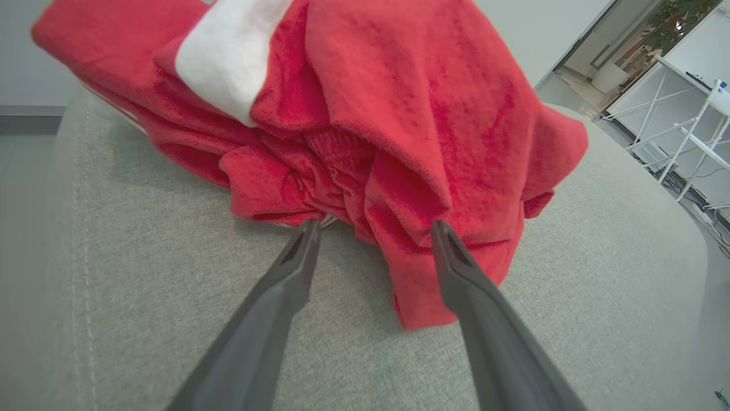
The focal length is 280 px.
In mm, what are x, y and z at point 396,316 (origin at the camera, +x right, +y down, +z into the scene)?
(17, 61, 152)

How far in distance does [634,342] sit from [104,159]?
1.364ft

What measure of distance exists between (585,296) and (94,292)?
33.3 centimetres

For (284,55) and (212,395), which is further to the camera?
(284,55)

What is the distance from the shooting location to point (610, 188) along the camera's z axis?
0.397 meters

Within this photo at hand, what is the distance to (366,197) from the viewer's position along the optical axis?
0.118 m

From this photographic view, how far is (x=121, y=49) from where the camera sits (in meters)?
0.106

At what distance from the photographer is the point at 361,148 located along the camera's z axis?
0.118 meters

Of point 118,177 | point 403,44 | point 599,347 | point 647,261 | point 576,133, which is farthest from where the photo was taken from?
point 647,261

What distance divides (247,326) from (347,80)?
0.082 m

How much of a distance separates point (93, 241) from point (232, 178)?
0.092 metres

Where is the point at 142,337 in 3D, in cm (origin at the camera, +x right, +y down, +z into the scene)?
(-10.0, 6.0, 12.2)

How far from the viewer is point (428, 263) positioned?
119 mm

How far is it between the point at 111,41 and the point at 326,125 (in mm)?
90

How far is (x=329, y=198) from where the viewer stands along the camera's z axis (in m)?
0.134

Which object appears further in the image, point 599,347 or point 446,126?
point 599,347

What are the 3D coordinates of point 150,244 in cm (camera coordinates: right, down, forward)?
(-11.3, 2.0, 14.4)

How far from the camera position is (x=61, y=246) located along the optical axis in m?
0.139

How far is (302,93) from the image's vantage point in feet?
0.387

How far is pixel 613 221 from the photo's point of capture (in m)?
0.337

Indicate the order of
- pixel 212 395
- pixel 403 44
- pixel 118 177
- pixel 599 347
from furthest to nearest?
pixel 599 347, pixel 118 177, pixel 403 44, pixel 212 395

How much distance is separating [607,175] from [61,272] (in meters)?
0.612

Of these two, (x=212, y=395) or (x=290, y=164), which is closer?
(x=212, y=395)
